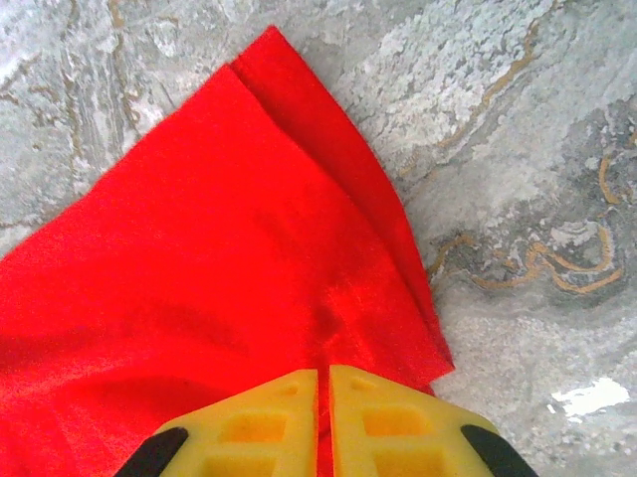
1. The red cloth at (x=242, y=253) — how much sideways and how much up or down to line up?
left: 2.6 cm; up: 1.3 cm
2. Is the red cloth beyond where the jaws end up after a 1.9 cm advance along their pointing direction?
yep
